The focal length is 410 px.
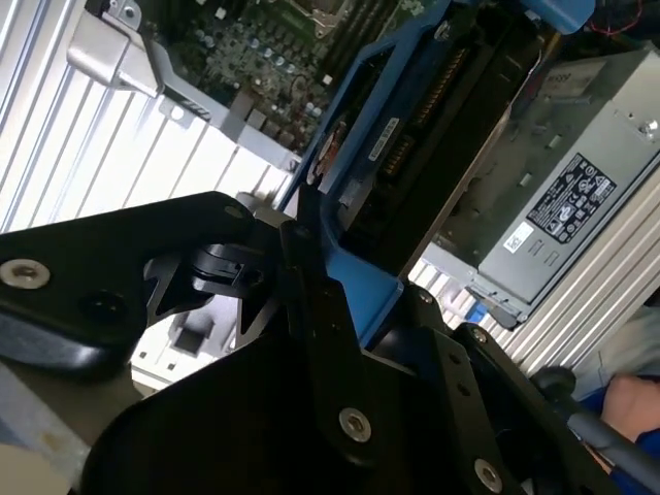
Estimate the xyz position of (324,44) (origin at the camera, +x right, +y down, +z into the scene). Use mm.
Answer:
(-4, -207, 418)

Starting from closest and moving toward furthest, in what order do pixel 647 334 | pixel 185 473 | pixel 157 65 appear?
pixel 185 473 < pixel 157 65 < pixel 647 334

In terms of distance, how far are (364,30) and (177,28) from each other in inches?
7.32

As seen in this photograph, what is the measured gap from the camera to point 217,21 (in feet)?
1.317

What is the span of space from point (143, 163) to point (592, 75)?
17.97 inches

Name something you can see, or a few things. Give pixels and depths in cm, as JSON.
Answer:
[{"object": "disk", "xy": [413, 155], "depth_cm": 12.8}]

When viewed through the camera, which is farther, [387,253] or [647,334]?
[647,334]

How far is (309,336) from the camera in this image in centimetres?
8.0

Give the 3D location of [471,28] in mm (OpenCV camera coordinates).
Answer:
(43, -65, 122)

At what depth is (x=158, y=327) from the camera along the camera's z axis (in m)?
0.542

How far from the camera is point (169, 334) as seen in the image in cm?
53.4

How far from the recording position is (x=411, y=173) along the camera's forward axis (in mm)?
129

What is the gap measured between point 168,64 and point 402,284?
25.2 cm

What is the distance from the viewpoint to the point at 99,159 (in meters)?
0.458

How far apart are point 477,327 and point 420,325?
2.1 centimetres

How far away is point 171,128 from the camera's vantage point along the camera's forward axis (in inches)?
17.76

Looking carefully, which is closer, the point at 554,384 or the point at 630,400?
the point at 554,384

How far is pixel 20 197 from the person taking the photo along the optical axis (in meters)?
0.469
